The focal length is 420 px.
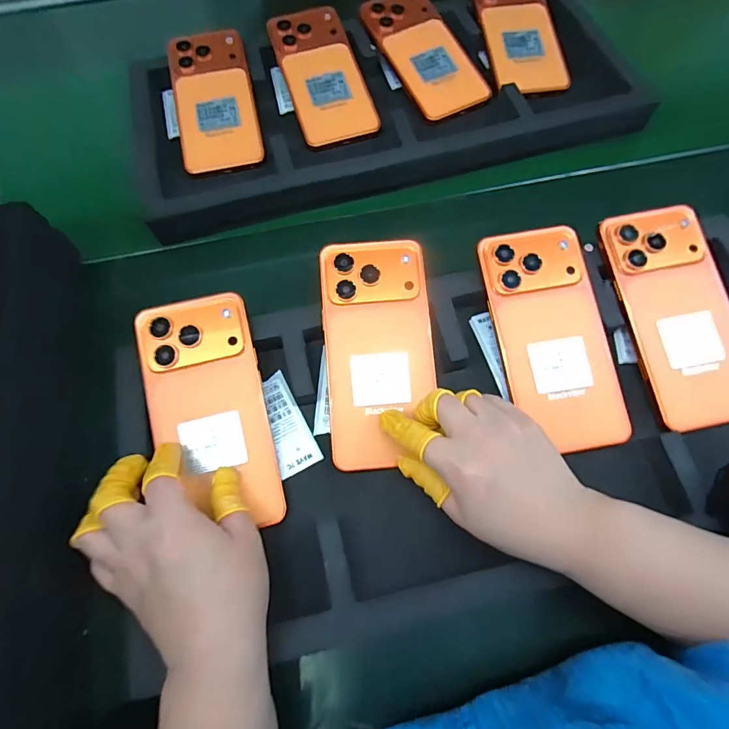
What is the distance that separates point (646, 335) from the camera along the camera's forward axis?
0.995 ft

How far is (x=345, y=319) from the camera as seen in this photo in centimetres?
30.2

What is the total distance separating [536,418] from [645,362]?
8.9 cm

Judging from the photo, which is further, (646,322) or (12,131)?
(12,131)

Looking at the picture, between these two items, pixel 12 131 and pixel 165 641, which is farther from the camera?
pixel 12 131

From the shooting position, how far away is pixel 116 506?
232mm

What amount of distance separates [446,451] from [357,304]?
0.124 metres

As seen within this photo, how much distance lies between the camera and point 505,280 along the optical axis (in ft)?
1.021

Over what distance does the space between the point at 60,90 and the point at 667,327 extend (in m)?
1.046

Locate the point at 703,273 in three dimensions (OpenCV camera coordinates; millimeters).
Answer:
(249, -67, 311)

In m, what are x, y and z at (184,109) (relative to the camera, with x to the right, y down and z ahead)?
(-0.174, -0.247, 0.408)

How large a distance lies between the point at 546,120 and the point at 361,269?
23.9 centimetres

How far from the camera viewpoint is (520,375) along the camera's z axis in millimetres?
298

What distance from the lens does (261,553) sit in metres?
0.245

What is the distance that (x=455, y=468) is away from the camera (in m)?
0.237

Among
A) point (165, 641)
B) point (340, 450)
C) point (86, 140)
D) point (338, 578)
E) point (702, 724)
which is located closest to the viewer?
point (702, 724)

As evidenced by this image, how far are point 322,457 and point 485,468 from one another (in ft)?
0.394

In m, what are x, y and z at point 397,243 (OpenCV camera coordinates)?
(0.024, -0.089, 0.312)

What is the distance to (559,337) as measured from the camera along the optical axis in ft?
0.996

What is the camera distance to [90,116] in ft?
2.815

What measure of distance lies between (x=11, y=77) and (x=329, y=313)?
0.796 meters

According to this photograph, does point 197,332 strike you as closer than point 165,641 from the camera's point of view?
No

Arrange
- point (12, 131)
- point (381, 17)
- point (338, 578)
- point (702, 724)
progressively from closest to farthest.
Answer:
point (702, 724) < point (338, 578) < point (381, 17) < point (12, 131)
